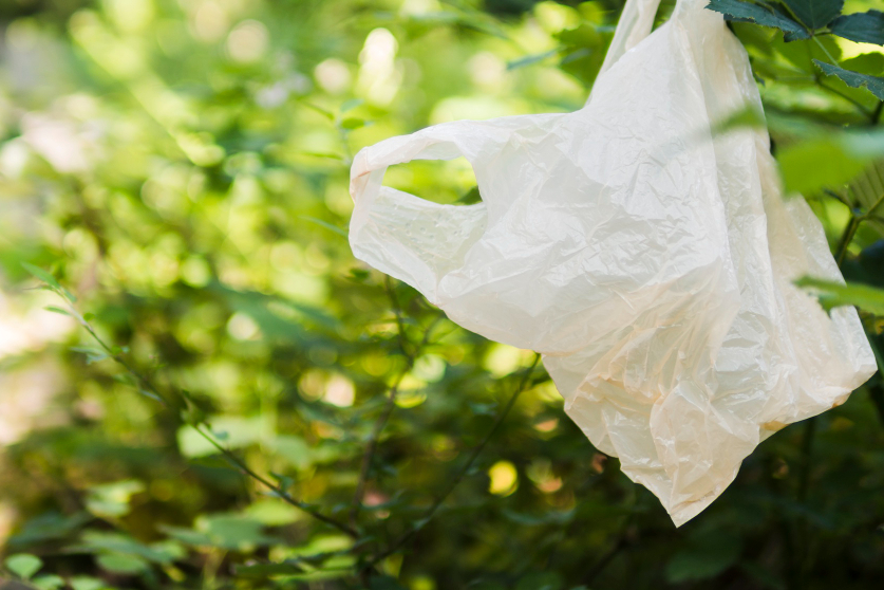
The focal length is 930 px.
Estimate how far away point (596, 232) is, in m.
0.524
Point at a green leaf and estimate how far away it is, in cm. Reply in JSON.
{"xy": [753, 15], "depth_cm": 51.1}
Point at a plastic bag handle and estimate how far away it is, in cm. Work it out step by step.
Location: (414, 218)
Opposite edges: (378, 269), (505, 116)
Span in pixels = √((505 - 378)² + (269 - 116)²) = 199 px
Real span ≈ 12.0 cm
Distance = focal length · real span / span in pixels = 930 · 12.0 / 199 = 56.1 cm
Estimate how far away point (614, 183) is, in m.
0.530
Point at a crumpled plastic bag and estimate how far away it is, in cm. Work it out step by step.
Location: (635, 242)
Opposite edges: (571, 115), (735, 475)
Span in pixels = √((735 - 571)² + (475 - 115)²) = 396 px
Real span ≈ 22.7 cm
Distance = focal length · real span / span in pixels = 930 · 22.7 / 396 = 53.3 cm
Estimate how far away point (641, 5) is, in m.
0.604
